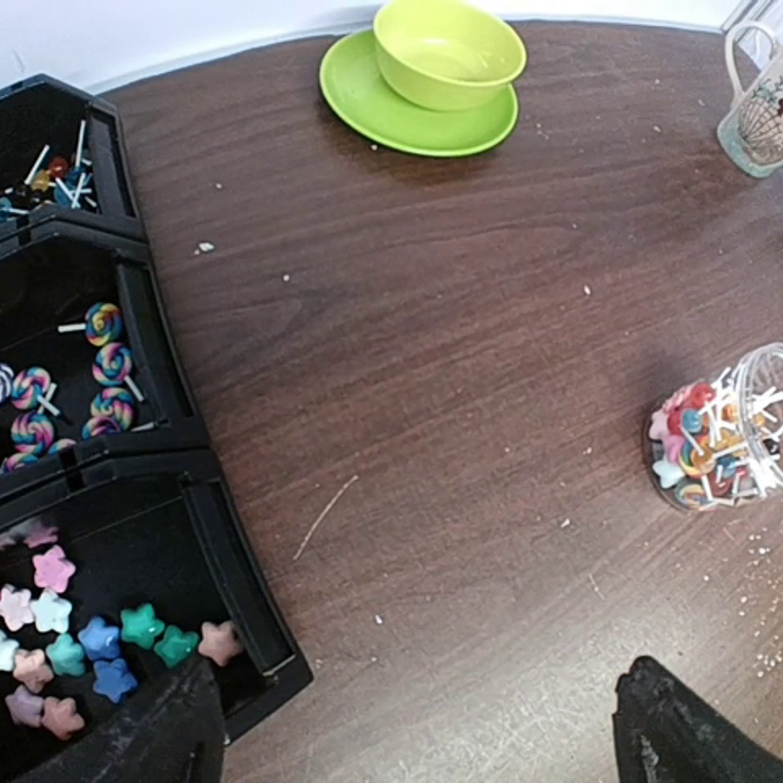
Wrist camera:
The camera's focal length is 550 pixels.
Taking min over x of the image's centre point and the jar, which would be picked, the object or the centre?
The centre

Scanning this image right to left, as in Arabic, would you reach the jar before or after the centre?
Before

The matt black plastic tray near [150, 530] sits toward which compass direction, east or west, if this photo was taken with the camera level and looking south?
East

